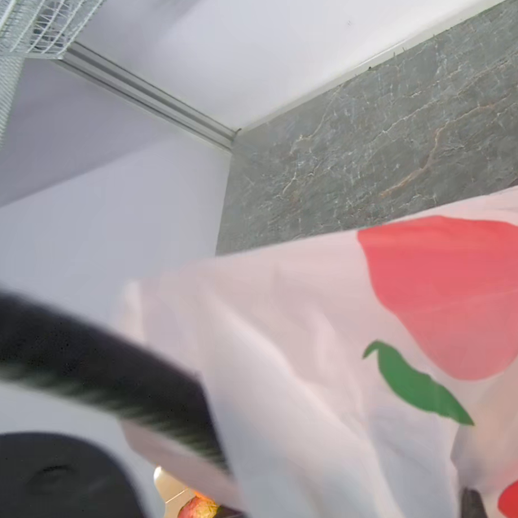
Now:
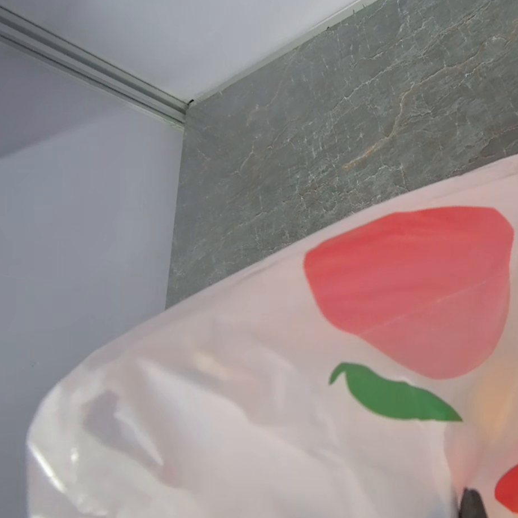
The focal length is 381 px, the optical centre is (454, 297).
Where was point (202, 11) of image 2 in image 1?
[258, 52]
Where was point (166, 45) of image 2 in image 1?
[223, 81]
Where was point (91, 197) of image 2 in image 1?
[146, 214]
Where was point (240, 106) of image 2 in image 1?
[284, 136]
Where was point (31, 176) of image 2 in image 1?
[97, 195]
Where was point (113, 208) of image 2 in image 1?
[164, 225]
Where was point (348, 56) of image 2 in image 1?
[388, 94]
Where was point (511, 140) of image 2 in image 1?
out of view
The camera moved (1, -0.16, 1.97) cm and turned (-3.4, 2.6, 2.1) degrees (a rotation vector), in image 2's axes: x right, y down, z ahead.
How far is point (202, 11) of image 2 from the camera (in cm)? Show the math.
Match in image 1: (258, 52)
Lens distortion: small, but non-square pixels can throw off triangulation
Depth ≈ 52.2 cm
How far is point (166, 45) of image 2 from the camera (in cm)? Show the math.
Match in image 1: (223, 81)
Lens distortion: small, but non-square pixels can throw off triangulation
Depth ≈ 57.7 cm
